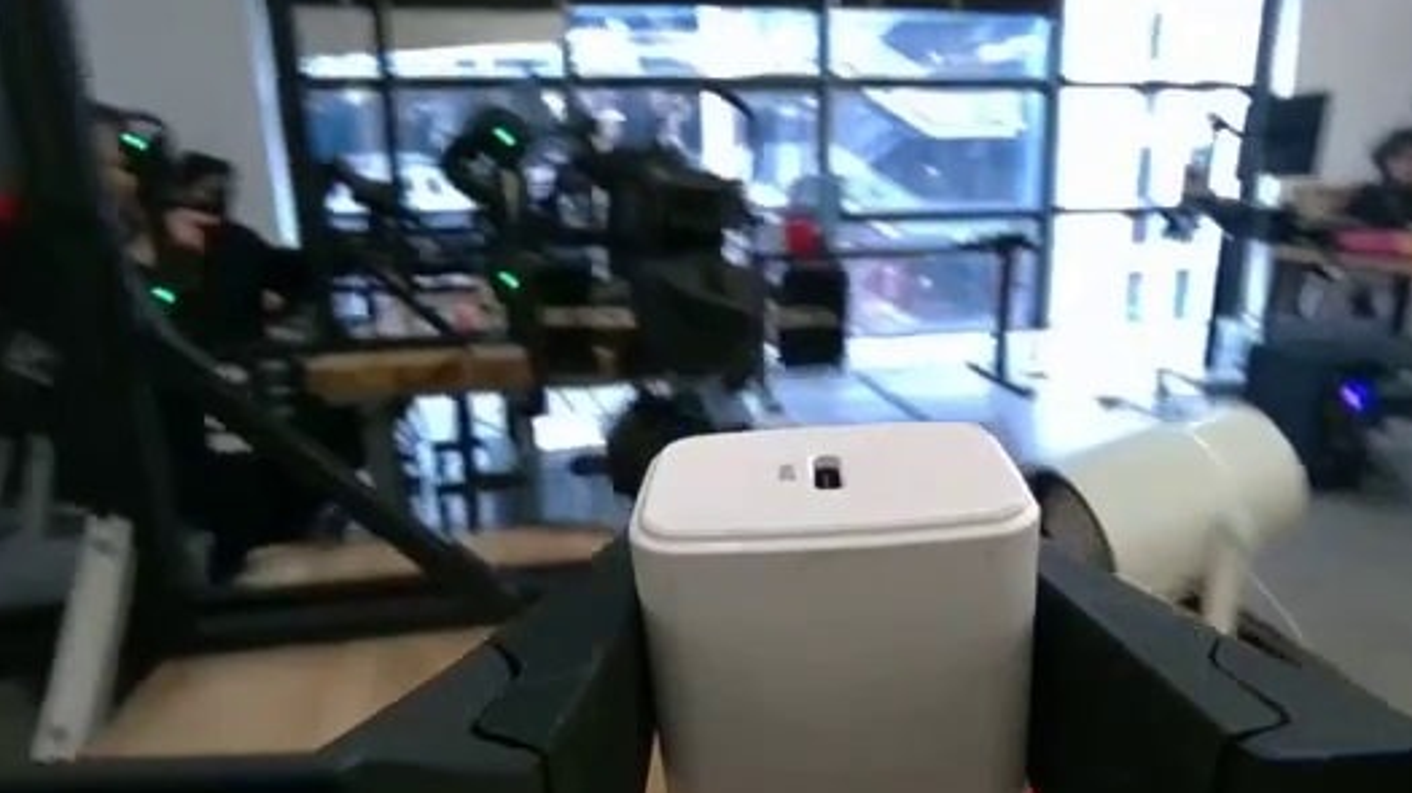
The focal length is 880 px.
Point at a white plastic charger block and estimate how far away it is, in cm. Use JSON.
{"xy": [832, 538], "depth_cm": 7.9}
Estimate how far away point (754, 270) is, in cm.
49.6
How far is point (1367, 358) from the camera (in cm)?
291.5
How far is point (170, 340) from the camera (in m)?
0.551
